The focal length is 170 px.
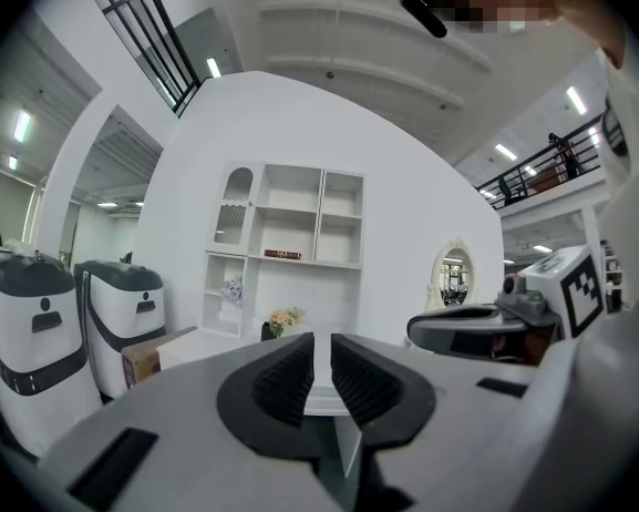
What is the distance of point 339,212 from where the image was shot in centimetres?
128.4

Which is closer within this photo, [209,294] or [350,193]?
[209,294]

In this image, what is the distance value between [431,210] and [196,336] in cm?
201.8

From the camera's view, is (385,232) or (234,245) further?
(385,232)

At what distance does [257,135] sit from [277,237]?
102.7cm

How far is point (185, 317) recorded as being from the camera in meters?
1.14

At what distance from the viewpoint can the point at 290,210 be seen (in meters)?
1.02

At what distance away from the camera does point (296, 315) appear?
86.8 cm

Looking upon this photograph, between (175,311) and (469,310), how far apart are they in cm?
176.5

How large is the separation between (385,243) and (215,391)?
4.444ft

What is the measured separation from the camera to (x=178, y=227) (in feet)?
3.96

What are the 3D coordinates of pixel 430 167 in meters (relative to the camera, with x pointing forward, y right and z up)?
(1.378, 1.117, 0.883)

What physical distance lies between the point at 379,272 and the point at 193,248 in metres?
1.52

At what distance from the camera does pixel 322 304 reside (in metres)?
1.21

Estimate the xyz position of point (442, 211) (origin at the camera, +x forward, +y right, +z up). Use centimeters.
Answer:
(133.2, 115.6, 41.7)

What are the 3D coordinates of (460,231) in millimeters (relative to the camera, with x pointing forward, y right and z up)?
(1326, 1361, 234)

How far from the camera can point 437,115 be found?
2.45 meters

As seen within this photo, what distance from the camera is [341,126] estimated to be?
4.472 ft

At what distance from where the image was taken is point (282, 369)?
66mm

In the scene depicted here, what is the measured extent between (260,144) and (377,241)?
1331 millimetres

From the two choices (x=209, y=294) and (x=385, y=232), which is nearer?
(x=209, y=294)
